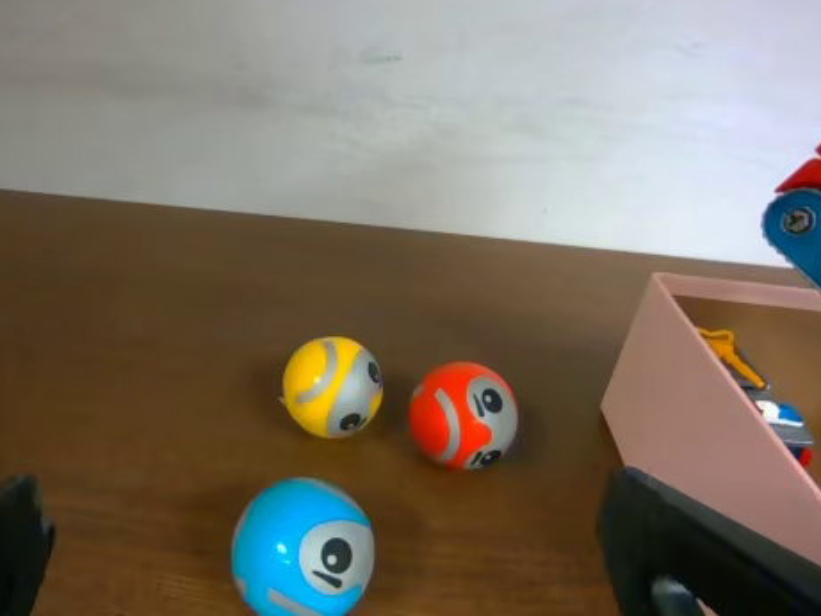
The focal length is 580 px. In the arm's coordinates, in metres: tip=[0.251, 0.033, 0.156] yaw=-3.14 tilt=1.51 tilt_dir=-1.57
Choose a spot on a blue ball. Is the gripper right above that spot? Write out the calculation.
Blue ball: at (301, 536)
Spot straight below the gripper: below the image
Gap right in the image ≈ -0.004 m
Gap up in the image ≈ 0.080 m
Image right, in the arm's axes = (cos(yaw), sin(yaw)) = (cos(-3.14), sin(-3.14)) = (-1.000, -0.002)
Image up, in the arm's axes = (-sin(yaw), cos(yaw)) = (0.002, -1.000)
Move = gap right * image right + gap up * image up = -0.004 * (-1.000, -0.002) + 0.080 * (0.002, -1.000) = (0.004, -0.080) m
Goal = tip + move = (0.251, 0.033) + (0.004, -0.080) = (0.255, -0.047) m
Distance to move = sqrt(0.004^2 + (-0.080)^2) = 0.080 m
Lined up (within 0.02 m)? 0.080 >= 0.02, so no
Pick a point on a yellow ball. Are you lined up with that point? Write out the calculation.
Yellow ball: at (333, 376)
Spot straight below the gripper: below the image
Gap right in the image ≈ 0.009 m
Gap up in the image ≈ 0.191 m
Image right, in the arm's axes = (cos(yaw), sin(yaw)) = (cos(-3.14), sin(-3.14)) = (-1.000, -0.002)
Image up, in the arm's axes = (-sin(yaw), cos(yaw)) = (0.002, -1.000)
Move = gap right * image right + gap up * image up = 0.009 * (-1.000, -0.002) + 0.191 * (0.002, -1.000) = (-0.009, -0.191) m
Goal = tip + move = (0.251, 0.033) + (-0.009, -0.191) = (0.242, -0.158) m
Distance to move = sqrt((-0.009)^2 + (-0.191)^2) = 0.191 m
Lined up (within 0.02 m)? 0.191 >= 0.02, so no
